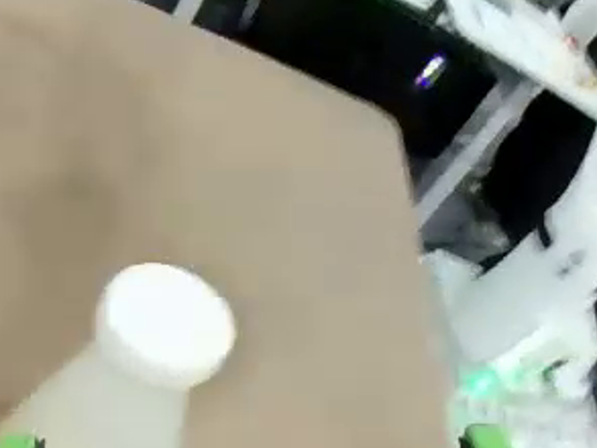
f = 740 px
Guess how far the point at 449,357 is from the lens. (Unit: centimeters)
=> 85.0 cm.
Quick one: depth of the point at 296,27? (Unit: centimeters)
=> 247.0 cm.
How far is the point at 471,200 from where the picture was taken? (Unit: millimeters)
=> 2738 mm.
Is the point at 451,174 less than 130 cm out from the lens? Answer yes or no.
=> No.
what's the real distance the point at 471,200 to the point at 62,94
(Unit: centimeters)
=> 227.7 cm.
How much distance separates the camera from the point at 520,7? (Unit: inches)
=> 87.2 in.
